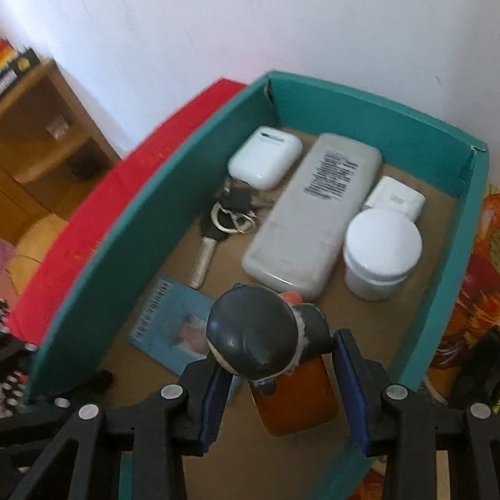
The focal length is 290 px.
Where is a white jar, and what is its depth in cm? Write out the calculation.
Position in the image: (380, 251)
Endpoints: (343, 245), (416, 265)
Span in pixels = √((416 − 343)² + (265 − 245)²) = 76 px
True span ≈ 4.0 cm
Depth = focal length × true span ÷ span in pixels = 290 × 4.0 ÷ 76 = 15.3 cm
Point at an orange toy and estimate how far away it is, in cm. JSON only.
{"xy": [300, 393], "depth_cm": 10.7}
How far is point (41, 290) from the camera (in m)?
0.211
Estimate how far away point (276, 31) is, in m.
0.217
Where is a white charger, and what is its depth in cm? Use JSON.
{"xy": [397, 197], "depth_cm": 18.2}
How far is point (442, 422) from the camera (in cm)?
6.3
